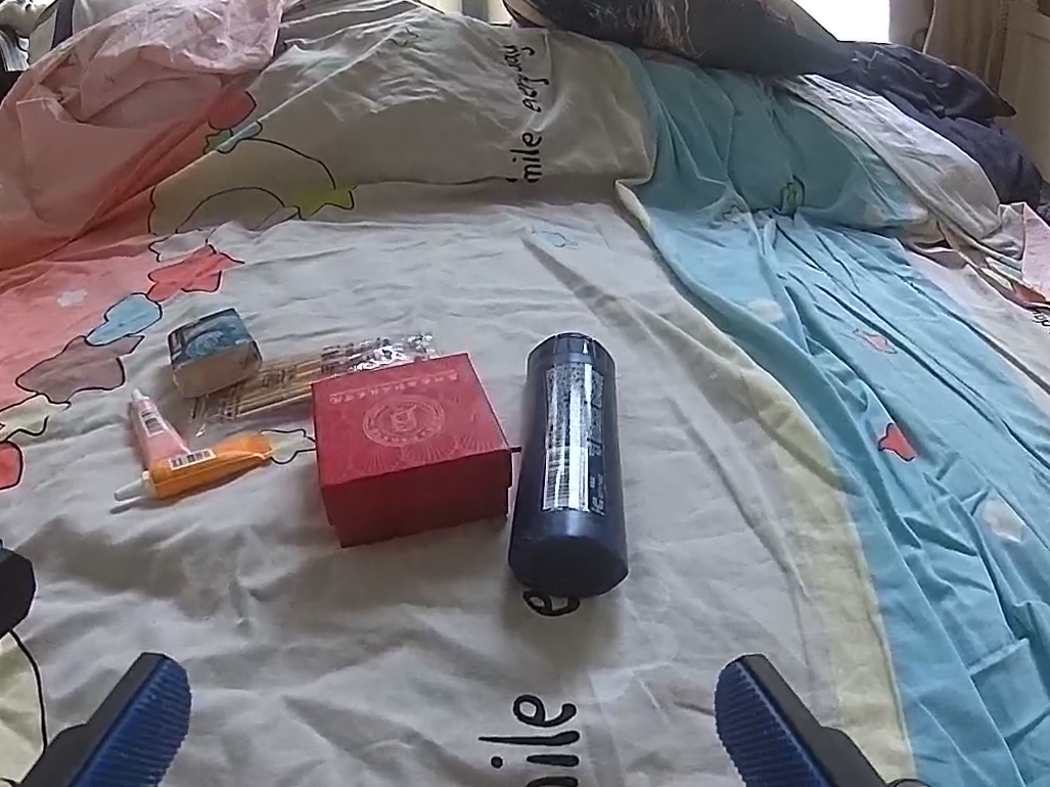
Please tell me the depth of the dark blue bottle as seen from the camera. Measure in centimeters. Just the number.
20.7
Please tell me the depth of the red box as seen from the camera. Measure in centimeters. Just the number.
22.7
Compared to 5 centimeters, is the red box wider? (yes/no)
yes
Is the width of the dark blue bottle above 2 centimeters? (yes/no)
yes
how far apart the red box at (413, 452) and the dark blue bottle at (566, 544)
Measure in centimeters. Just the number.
6.4
